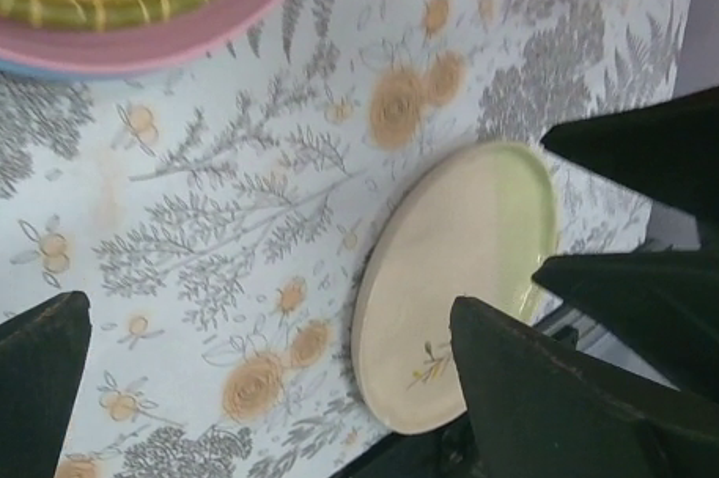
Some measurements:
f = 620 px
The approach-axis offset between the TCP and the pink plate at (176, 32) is 10.8 centimetres.
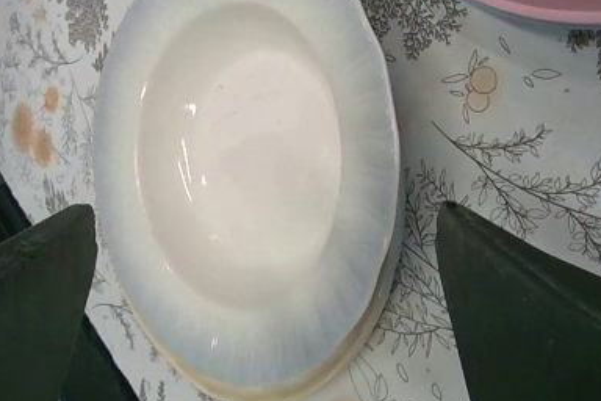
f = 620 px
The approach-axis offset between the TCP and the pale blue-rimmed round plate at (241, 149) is 9.6 centimetres.
